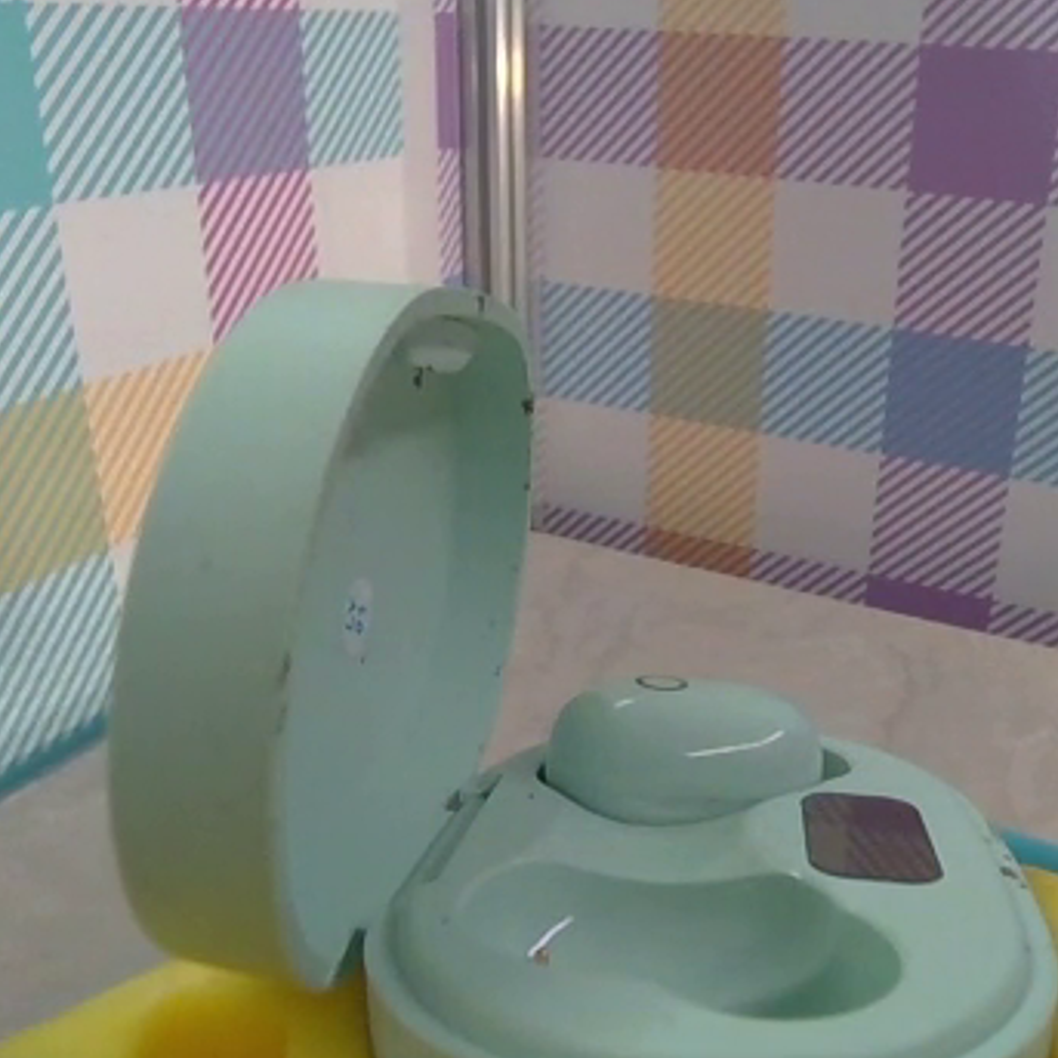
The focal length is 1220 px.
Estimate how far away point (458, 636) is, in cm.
9.5
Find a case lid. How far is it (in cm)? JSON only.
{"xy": [297, 522], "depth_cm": 5.2}
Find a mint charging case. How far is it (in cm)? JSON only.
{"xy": [775, 926], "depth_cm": 6.8}
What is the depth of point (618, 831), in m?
0.079
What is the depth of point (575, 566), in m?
0.817
